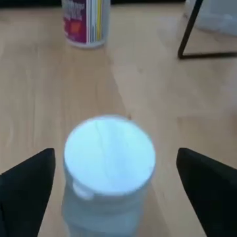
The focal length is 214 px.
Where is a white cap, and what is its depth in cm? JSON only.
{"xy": [109, 156], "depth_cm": 9.0}
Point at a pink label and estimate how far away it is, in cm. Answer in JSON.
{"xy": [83, 24], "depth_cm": 27.6}
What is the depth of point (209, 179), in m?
0.080
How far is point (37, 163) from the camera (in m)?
0.085
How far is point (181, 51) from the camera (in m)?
0.289
